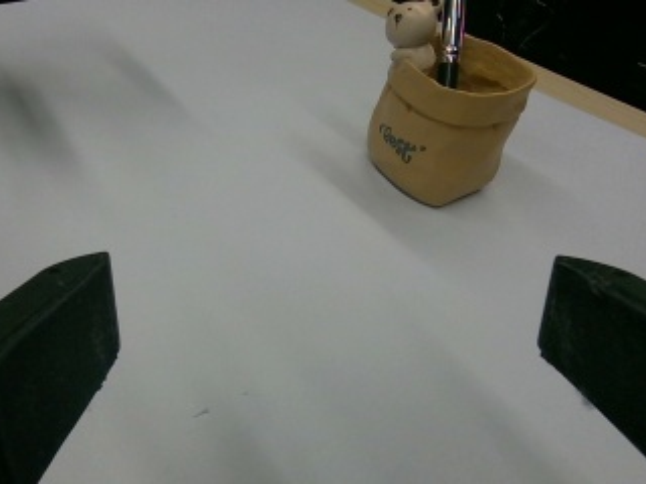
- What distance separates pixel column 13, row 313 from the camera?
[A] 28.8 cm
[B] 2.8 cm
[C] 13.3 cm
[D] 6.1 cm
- [D] 6.1 cm
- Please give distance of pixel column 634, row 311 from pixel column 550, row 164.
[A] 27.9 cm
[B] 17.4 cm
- [A] 27.9 cm
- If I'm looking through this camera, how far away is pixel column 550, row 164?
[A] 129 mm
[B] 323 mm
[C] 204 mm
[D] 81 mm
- [B] 323 mm
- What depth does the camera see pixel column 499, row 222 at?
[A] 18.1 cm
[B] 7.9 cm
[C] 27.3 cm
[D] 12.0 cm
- [C] 27.3 cm
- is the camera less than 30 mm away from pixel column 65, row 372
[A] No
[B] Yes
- [A] No
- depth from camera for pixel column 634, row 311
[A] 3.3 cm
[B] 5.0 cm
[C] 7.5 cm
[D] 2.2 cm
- [C] 7.5 cm
